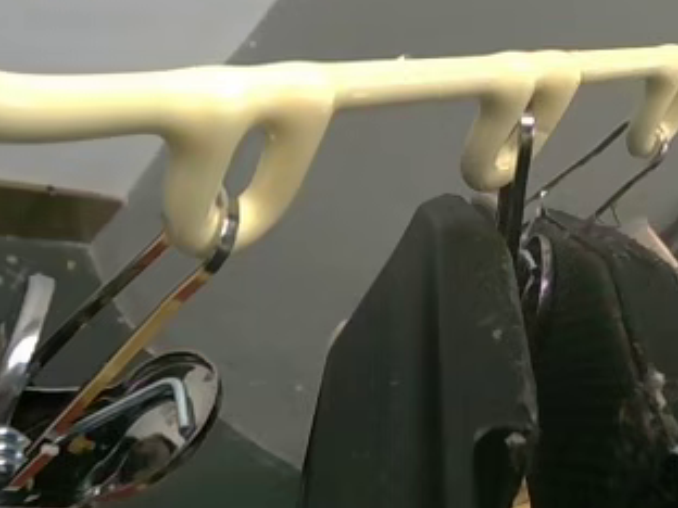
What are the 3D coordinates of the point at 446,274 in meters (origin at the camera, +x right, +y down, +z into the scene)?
(0.009, 0.002, 0.074)

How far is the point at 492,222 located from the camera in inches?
3.21

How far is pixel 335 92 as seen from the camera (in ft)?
0.272

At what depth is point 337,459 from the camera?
0.223ft

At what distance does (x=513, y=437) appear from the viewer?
0.063 metres

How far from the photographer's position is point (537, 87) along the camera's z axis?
93mm

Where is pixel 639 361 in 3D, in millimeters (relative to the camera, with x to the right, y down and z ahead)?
(24, 9, 68)

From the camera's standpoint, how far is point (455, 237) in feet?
0.254

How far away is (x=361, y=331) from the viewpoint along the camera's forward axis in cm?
7.8

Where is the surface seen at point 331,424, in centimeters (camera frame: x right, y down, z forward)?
(-0.1, 1.4, 7.2)

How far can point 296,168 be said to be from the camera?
87 mm

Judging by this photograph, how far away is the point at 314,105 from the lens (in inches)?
3.23

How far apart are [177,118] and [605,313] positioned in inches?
1.63
